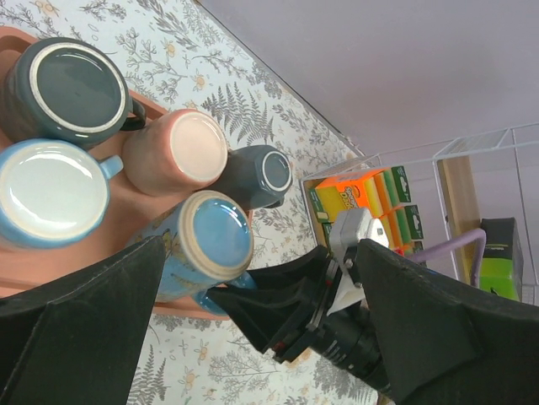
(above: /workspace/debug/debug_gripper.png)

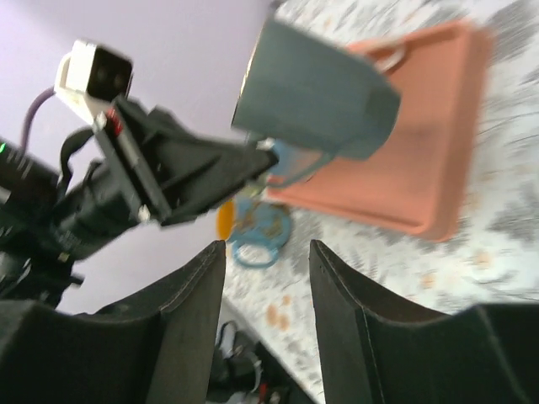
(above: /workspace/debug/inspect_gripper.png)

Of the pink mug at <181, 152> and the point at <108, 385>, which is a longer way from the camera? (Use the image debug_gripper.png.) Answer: the pink mug at <181, 152>
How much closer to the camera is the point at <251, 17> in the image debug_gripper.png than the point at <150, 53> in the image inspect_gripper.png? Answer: 0.190m
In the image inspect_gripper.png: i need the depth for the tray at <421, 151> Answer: 0.370m
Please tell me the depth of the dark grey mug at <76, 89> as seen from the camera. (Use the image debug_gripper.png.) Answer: 0.258m
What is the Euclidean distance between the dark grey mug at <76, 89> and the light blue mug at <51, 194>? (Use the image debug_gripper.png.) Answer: 0.087m
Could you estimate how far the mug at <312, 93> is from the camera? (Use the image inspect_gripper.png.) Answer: 0.208m
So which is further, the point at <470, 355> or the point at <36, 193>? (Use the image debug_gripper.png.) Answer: the point at <36, 193>
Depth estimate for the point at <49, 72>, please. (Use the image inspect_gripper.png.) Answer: 0.639m
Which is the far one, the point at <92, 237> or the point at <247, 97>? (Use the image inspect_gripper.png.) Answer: the point at <92, 237>
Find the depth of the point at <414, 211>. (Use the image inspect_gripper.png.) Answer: 0.366m
